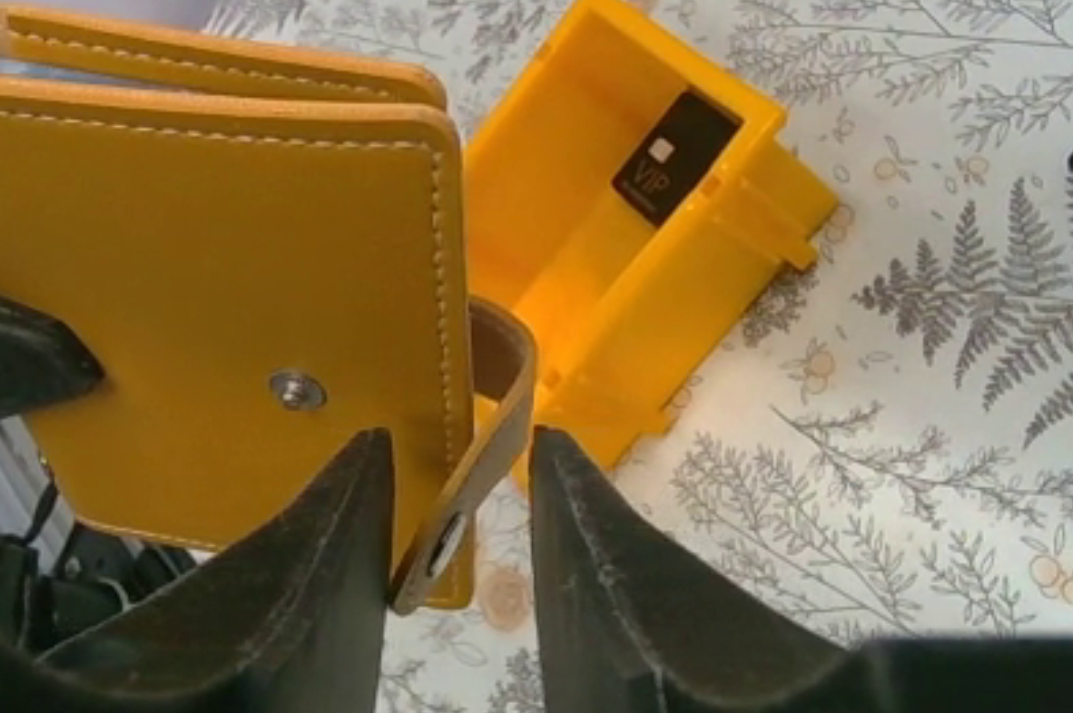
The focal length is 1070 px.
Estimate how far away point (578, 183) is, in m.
0.48
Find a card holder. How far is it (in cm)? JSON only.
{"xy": [235, 213], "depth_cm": 13.1}
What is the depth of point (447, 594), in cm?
17.9
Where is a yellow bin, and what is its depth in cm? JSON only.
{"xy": [641, 200], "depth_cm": 47.2}
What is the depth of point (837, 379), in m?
0.40
